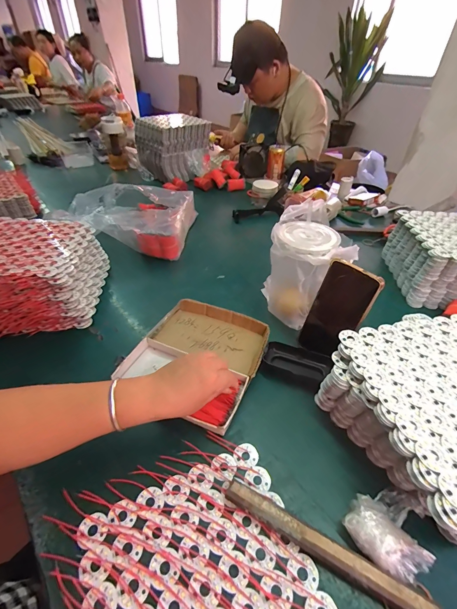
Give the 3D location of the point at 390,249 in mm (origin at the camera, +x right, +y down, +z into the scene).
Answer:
(393, -134, 704)

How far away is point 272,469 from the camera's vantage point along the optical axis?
0.36 m

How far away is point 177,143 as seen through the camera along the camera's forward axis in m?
1.02

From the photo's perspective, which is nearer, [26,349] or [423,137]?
[26,349]

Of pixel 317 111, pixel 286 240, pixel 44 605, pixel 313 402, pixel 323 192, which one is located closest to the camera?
pixel 44 605

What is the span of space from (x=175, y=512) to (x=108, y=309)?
39.7 cm

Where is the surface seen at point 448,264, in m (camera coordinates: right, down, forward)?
(0.415, -0.076, 0.550)

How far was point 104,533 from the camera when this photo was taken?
0.31 m

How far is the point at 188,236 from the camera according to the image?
791mm

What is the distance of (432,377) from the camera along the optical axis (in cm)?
35.2

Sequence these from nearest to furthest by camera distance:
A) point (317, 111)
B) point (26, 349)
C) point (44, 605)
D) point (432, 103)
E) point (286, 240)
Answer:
point (44, 605) → point (286, 240) → point (26, 349) → point (317, 111) → point (432, 103)

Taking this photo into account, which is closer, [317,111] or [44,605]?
[44,605]

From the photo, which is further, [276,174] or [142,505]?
[276,174]

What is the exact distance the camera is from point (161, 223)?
27.51 inches

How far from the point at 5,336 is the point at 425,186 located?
2.08 m

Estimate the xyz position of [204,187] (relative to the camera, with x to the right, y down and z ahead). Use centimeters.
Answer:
(-8.4, -41.5, 103.1)

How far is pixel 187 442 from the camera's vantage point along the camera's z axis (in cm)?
37.9

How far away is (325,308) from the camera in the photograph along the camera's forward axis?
618 millimetres

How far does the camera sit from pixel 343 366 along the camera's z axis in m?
0.38

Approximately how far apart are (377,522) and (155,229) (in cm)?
63.5

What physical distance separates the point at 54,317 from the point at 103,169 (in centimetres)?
97.0

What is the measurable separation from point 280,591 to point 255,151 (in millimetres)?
1153

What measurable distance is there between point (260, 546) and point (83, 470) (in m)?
0.22
